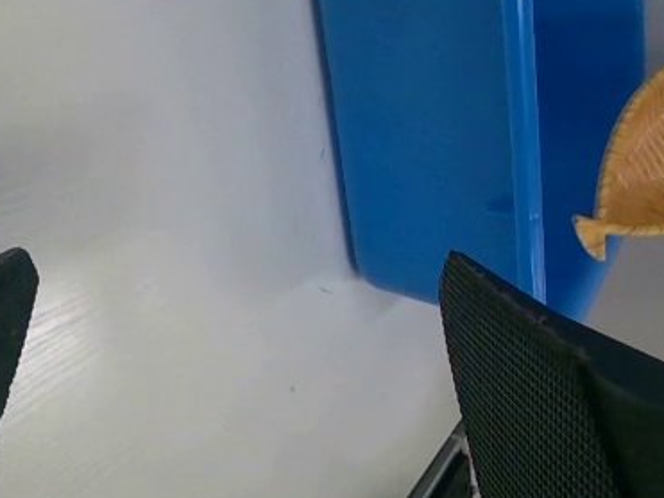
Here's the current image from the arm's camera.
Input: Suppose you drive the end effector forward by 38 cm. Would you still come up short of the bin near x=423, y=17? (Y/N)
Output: N
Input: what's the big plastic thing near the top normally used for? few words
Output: holding or storing items
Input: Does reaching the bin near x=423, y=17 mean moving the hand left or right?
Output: right
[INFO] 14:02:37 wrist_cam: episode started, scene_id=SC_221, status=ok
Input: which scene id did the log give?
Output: The scene id in the log is SC_221.
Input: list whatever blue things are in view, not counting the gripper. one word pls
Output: bin
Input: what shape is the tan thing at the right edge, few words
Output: rounded, with a small flared tail
